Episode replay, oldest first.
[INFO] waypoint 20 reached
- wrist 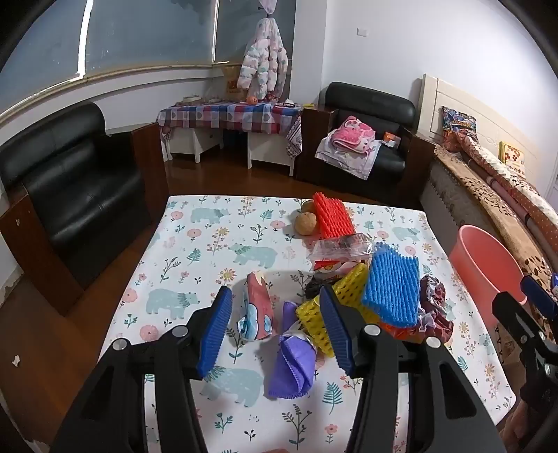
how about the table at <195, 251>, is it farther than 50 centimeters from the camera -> no
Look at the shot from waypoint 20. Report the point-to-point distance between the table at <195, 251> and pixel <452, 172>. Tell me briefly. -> ~125.0 centimeters
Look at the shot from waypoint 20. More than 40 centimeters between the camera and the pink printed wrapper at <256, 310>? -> no
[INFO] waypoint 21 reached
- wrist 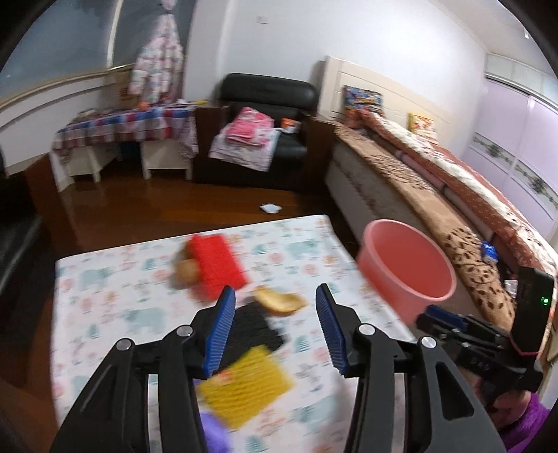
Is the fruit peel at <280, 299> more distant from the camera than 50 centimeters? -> no
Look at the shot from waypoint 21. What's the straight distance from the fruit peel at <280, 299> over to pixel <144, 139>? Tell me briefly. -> roughly 145.9 centimeters
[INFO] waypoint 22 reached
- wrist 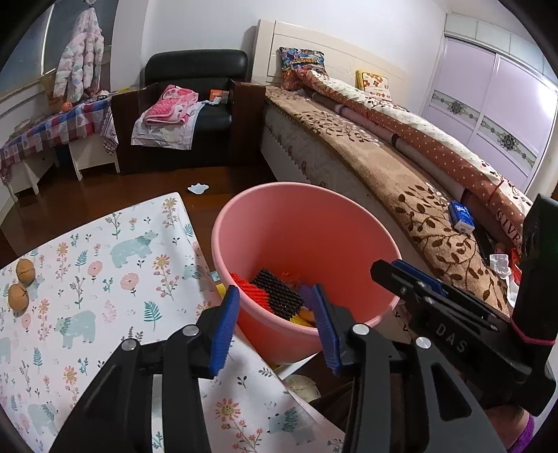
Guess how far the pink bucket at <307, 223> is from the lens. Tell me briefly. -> 33.3 centimeters from the camera.
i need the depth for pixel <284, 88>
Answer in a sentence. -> It's roughly 127.1 centimeters from the lens.
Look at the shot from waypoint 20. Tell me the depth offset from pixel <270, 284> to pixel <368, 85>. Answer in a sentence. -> Pixel <368, 85> is farther by 121.5 centimeters.
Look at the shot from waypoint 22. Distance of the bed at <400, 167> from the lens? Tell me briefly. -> Roughly 51.0 centimeters.
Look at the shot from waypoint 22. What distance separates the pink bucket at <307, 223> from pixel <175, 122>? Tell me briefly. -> 103.8 centimeters or so.
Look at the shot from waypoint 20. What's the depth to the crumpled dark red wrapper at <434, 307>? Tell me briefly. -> About 17.2 centimeters.
